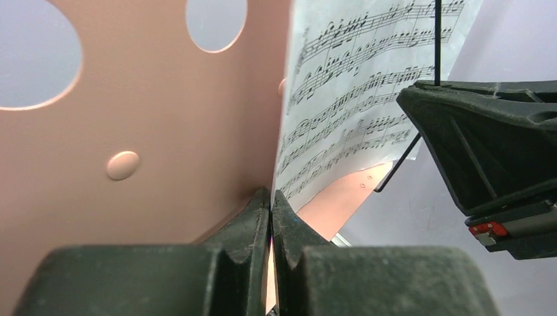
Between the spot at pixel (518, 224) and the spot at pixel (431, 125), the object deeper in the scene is the spot at pixel (431, 125).
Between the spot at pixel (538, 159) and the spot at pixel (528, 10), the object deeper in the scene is the spot at pixel (528, 10).
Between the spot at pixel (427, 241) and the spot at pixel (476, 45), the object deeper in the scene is the spot at pixel (427, 241).
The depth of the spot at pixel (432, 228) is 59 cm.
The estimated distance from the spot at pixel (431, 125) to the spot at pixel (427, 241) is 52 cm.
